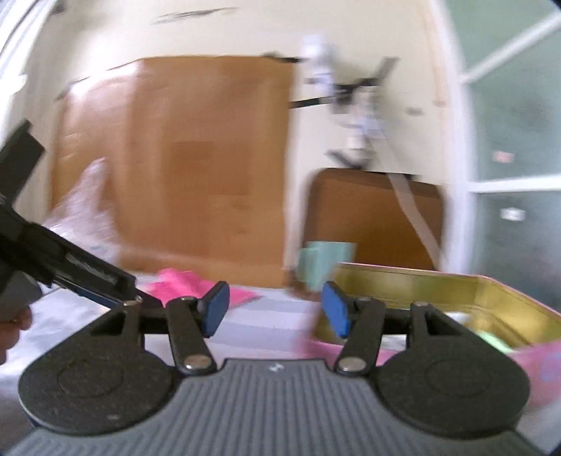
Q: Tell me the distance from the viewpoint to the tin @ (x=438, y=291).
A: roughly 40.3 cm
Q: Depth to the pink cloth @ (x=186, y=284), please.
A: roughly 41.9 cm
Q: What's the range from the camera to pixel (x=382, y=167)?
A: roughly 56.9 cm
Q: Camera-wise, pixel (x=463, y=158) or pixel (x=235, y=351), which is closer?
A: pixel (x=235, y=351)
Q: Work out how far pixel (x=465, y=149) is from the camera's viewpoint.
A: roughly 49.3 cm
